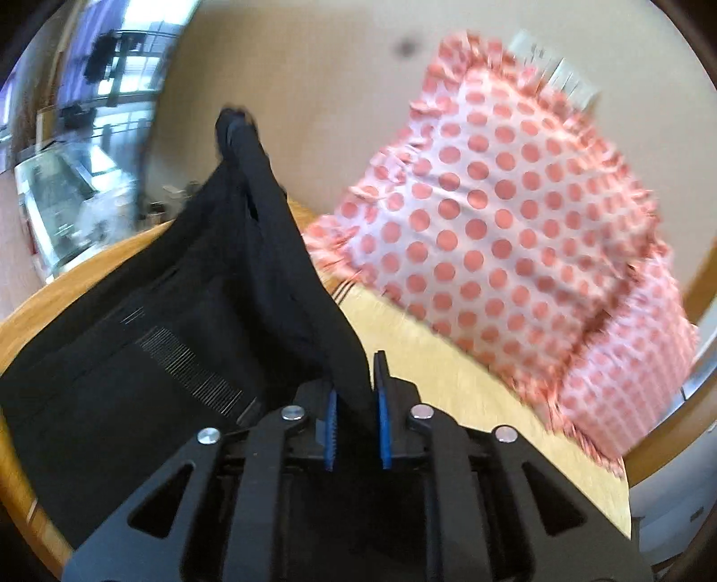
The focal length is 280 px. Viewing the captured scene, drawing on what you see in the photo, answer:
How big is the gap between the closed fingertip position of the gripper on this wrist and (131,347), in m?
0.168

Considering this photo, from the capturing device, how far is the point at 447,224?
1.064 feet

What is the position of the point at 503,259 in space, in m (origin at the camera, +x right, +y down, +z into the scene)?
(0.189, -0.043, 0.318)

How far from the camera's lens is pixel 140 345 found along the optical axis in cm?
15.4

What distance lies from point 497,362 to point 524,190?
0.249 metres

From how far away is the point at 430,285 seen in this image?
34.8cm

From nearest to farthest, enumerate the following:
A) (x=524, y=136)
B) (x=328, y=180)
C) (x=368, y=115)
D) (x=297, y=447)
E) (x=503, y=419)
(x=297, y=447), (x=524, y=136), (x=503, y=419), (x=368, y=115), (x=328, y=180)

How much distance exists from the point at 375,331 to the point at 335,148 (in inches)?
12.84

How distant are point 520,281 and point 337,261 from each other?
0.261m

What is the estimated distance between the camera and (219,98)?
17.33 inches

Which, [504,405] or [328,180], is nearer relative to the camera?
[504,405]

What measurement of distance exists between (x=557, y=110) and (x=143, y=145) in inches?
36.33

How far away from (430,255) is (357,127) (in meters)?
0.265

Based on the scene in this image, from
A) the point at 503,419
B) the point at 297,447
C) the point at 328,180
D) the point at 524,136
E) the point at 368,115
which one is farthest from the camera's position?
the point at 328,180

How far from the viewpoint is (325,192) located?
0.480 meters

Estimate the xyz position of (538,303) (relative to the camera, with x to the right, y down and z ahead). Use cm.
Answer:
(25.2, 1.6, 32.3)

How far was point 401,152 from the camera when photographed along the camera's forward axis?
371mm

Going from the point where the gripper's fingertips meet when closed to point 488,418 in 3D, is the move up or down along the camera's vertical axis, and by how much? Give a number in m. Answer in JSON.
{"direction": "down", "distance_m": 0.135}

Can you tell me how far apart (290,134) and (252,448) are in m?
0.529

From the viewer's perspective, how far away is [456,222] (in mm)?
321

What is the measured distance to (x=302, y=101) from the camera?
41.4 centimetres

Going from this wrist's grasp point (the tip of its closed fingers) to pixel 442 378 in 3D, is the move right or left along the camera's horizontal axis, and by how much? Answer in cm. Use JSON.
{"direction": "right", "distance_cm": 10.9}

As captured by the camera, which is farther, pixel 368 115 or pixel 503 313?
pixel 368 115

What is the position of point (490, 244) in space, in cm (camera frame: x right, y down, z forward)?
(16.9, -6.1, 31.8)

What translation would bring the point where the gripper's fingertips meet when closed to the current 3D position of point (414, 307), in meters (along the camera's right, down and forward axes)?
(0.077, -0.015, 0.235)

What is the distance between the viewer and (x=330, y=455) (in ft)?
0.203

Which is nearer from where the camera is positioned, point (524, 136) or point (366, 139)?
point (524, 136)
